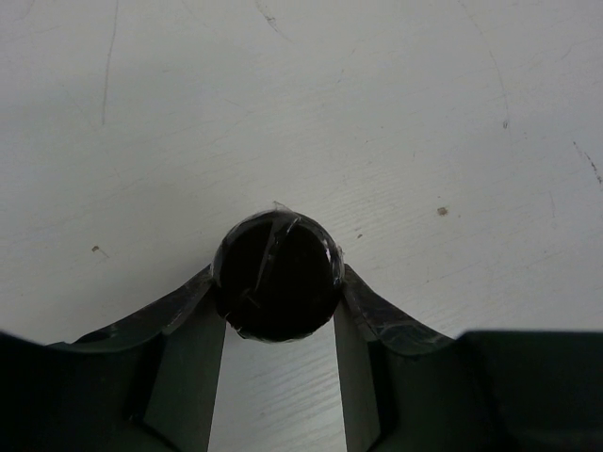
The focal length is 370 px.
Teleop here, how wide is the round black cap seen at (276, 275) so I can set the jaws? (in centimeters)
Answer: 4.3 cm
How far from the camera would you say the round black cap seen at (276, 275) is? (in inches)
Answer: 4.6 in
